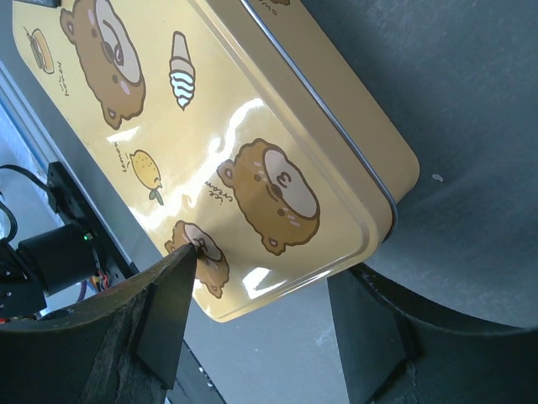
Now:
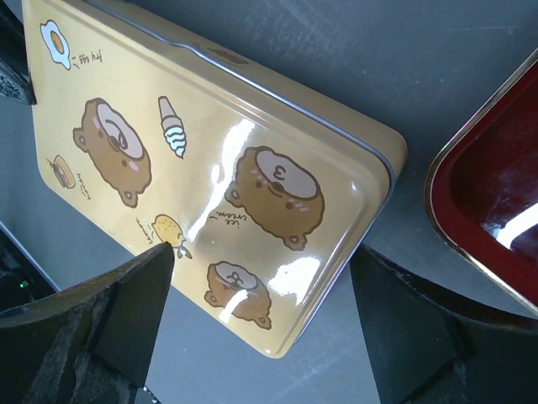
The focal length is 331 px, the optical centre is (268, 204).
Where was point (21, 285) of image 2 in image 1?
[85, 238]
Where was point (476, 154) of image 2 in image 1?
out of view
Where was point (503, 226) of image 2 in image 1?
out of view
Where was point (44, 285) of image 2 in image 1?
[108, 240]
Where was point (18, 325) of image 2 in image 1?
on the gripper
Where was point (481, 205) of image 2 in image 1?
out of view
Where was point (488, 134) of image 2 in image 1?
out of view
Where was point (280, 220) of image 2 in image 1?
moved
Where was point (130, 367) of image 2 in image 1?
on the gripper
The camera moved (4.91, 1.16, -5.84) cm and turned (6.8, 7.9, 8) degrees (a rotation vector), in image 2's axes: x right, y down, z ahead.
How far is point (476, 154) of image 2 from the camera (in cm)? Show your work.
In image 1: out of view, so can't triangulate
Estimated depth ≈ 13.4 cm
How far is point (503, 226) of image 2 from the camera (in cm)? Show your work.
In image 1: out of view, so can't triangulate
Estimated depth ≈ 13.8 cm
